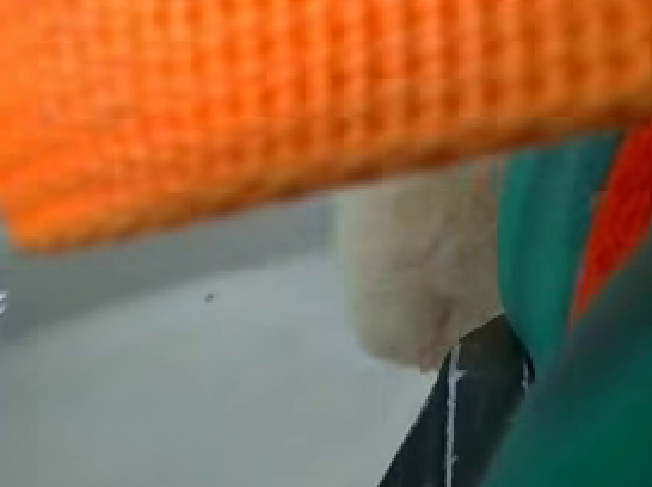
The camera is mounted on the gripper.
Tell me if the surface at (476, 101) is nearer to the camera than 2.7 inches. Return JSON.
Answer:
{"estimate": true}
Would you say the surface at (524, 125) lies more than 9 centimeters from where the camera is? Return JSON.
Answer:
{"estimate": false}
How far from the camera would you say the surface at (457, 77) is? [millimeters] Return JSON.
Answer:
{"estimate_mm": 44}
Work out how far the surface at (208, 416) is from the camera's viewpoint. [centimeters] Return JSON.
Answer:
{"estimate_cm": 32.1}
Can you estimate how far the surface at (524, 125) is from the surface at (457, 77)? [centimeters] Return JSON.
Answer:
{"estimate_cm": 0.4}
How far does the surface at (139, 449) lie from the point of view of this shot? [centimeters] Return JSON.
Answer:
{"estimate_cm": 31.7}
